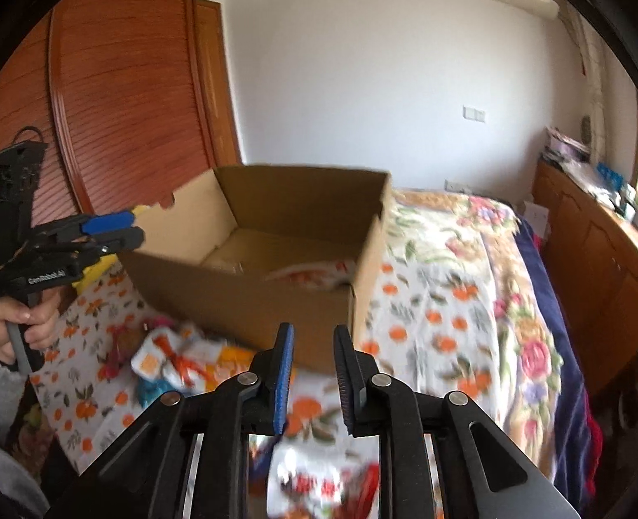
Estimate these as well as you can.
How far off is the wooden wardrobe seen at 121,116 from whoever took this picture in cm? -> 59.9 centimeters
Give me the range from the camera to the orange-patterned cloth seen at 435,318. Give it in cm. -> 27.6 centimeters
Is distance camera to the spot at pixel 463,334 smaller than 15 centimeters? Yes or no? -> no
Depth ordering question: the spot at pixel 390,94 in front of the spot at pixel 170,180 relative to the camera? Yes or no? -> no
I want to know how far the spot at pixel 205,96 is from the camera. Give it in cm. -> 95.4 centimeters
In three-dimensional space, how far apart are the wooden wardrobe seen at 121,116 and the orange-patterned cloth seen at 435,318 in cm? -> 108.9 centimeters
